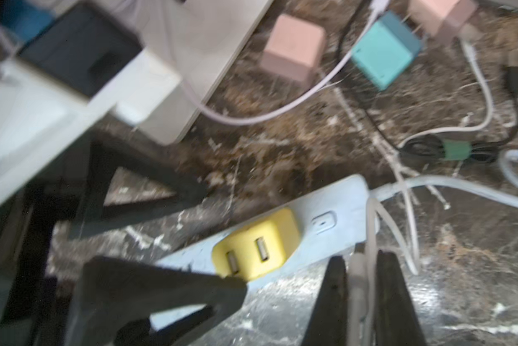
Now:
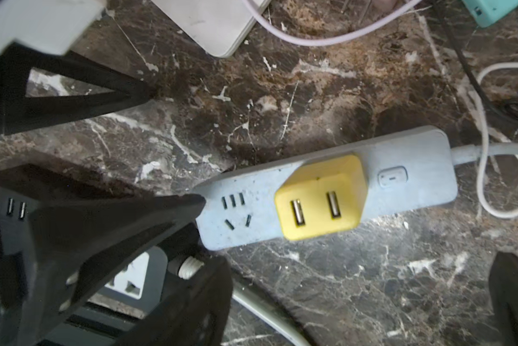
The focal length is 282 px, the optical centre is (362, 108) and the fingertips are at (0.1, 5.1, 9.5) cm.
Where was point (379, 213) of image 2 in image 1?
[316, 257]
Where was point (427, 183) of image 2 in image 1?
[352, 221]
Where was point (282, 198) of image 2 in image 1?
[218, 252]
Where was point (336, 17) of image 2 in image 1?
[269, 98]
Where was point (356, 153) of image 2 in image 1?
[289, 206]
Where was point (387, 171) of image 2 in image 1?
[318, 218]
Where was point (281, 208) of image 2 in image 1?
[218, 261]
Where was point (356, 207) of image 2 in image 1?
[285, 249]
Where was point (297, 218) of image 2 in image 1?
[232, 268]
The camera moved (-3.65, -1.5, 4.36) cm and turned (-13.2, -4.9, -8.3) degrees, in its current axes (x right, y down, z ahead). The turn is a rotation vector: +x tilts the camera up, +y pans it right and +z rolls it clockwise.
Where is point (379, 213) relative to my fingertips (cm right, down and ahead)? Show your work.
Same point in image 1: (316, 257)
Lens distortion: small
Corrected for the turn = (316, 257) rotated by (13.2, 4.9, 8.3) degrees = (329, 175)
Parallax in x = 329 − 379 = -50 px
Pixels from centre = 329 − 362 = -33 px
Depth = (focal length × move right − pixels from centre × move ahead) ÷ parallax = (282 × (-3.65) − (-33) × 4.36) ÷ (-50) = (-1029.3 − (-143.88)) ÷ (-50) = -885.42 ÷ (-50) = 17.7 cm
Right of the camera ≈ 1.1 cm
Down from the camera ≈ 6.1 cm
Offset = (right, down, depth) − fingertips = (1.1, 6.1, 17.7) − (0.1, 5.1, 9.5) = (1.0, 1.0, 8.2) cm
Is that point where the fingertips would close? no
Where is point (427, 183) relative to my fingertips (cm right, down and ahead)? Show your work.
Same point in image 1: (352, 221)
Lens distortion: small
Corrected for the turn = (352, 221) rotated by (13.2, 4.9, 8.3) degrees = (365, 150)
Parallax in x = 365 − 427 = -62 px
Pixels from centre = 365 − 362 = 3 px
Depth = (focal length × move right − pixels from centre × move ahead) ÷ parallax = (282 × (-3.65) − 3 × 4.36) ÷ (-62) = (-1029.3 − 13.08) ÷ (-62) = -1042.38 ÷ (-62) = 16.8 cm
Right of the camera ≈ 3.8 cm
Down from the camera ≈ 4.1 cm
Offset = (right, down, depth) − fingertips = (3.8, 4.1, 16.8) − (0.1, 5.1, 9.5) = (3.7, -1.0, 7.3) cm
Is that point where the fingertips would close? no
